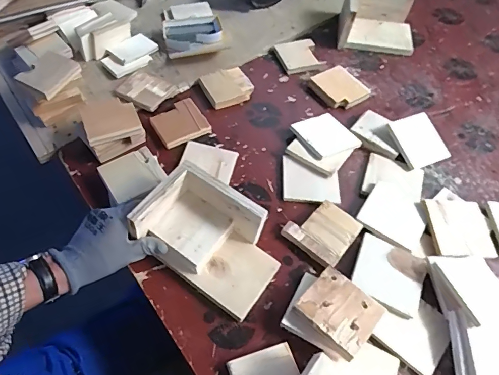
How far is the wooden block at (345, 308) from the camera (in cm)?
51.4
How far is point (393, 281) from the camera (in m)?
0.558
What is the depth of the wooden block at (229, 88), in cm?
78.3
